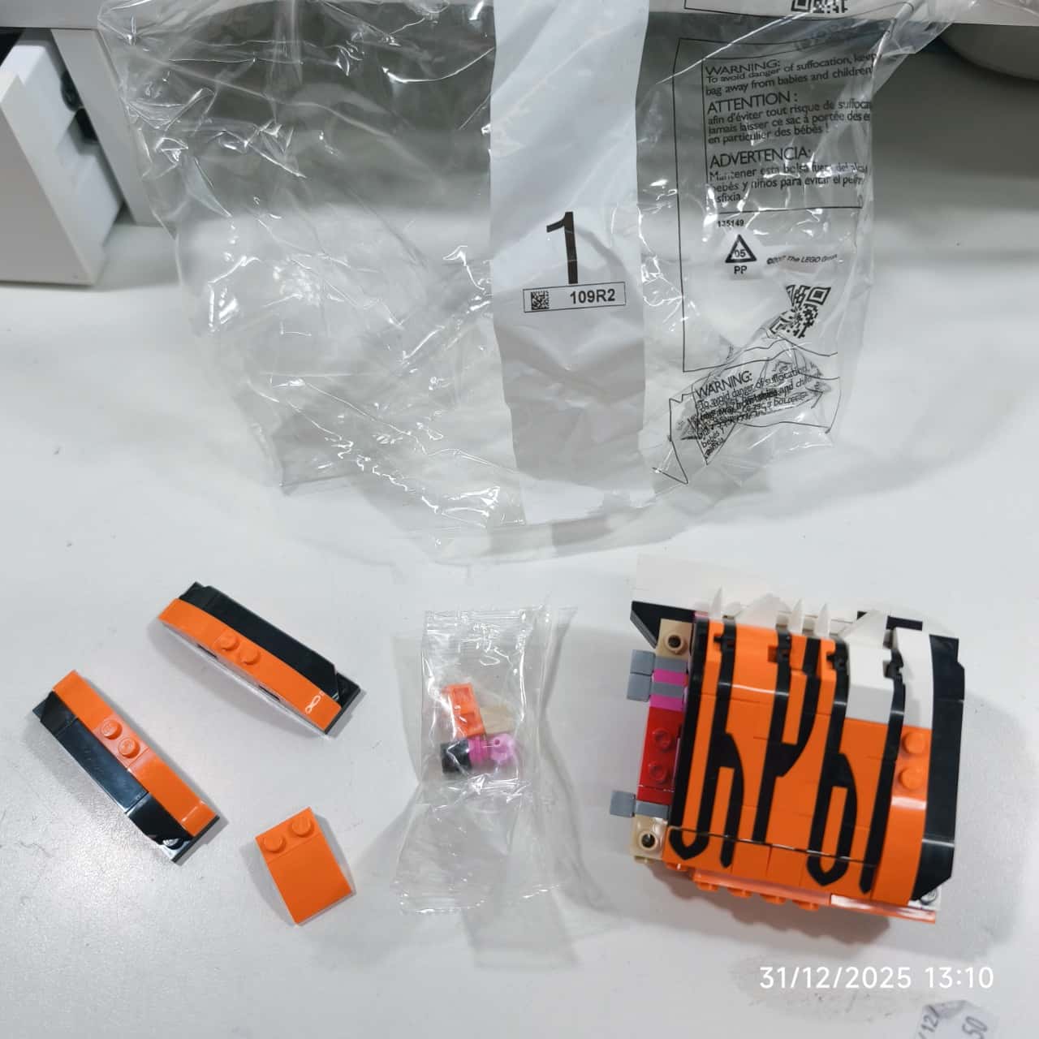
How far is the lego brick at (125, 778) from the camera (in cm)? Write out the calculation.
Endpoints: (50, 691), (198, 841)
Actual size ≈ 6.0 cm
Size in the image = √((198 - 50)² + (841 - 691)²) = 211 px
Focal length ≈ 920 px
Distance = focal length × actual size / size in the image = 920 × 6.0 / 211 = 26.2 cm
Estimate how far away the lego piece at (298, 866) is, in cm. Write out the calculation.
Endpoints: (282, 821), (327, 910)
Actual size ≈ 2.7 cm
Size in the image = √((327 - 282)² + (910 - 821)²) = 100 px
Distance = focal length × actual size / size in the image = 920 × 2.7 / 100 = 24.8 cm
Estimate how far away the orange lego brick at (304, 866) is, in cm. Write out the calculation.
Endpoints: (283, 821), (327, 910)
Actual size ≈ 2.7 cm
Size in the image = √((327 - 283)² + (910 - 821)²) = 99 px
Distance = focal length × actual size / size in the image = 920 × 2.7 / 99 = 25.1 cm
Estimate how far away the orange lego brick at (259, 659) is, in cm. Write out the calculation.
Endpoints: (174, 599), (347, 712)
Actual size ≈ 6.3 cm
Size in the image = √((347 - 174)² + (712 - 599)²) = 207 px
Distance = focal length × actual size / size in the image = 920 × 6.3 / 207 = 28.0 cm
